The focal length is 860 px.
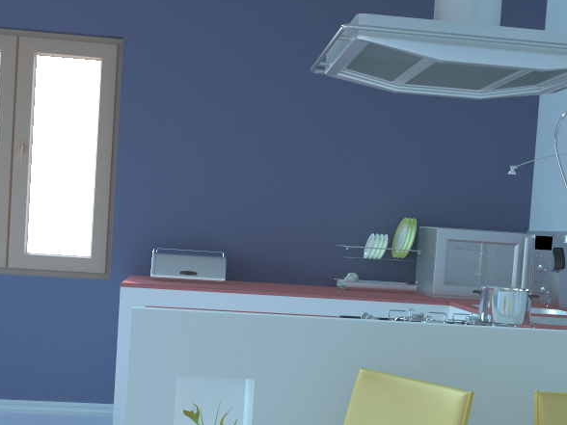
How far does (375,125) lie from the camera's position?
4.61m

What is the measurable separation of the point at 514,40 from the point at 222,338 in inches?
45.2

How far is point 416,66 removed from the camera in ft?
8.71

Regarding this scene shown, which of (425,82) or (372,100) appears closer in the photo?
(425,82)

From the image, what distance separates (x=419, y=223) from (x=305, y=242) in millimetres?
634

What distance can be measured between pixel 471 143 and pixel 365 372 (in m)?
2.76

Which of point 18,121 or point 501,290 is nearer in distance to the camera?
point 501,290

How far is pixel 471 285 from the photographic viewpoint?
4277 millimetres

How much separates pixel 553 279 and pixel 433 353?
1.95 meters

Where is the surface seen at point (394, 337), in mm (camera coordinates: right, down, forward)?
(312, 351, 2374)

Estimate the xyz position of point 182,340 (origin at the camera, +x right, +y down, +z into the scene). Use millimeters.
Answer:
(-275, 350, 2315)

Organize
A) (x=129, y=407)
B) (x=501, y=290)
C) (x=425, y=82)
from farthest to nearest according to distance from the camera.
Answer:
(x=425, y=82) > (x=501, y=290) > (x=129, y=407)

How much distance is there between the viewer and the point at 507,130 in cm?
469

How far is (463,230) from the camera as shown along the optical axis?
4.27 m

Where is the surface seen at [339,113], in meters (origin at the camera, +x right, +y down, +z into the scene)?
(0.30, -0.53, 4.60)

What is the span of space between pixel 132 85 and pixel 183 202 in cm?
66

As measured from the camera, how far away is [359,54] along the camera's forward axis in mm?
2710

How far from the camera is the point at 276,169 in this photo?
4.56 metres

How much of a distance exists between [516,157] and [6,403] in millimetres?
3015

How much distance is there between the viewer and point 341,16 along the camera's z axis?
461cm

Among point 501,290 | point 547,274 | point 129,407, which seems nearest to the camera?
point 129,407

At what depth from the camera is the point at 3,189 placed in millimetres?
4459

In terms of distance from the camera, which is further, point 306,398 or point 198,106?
point 198,106
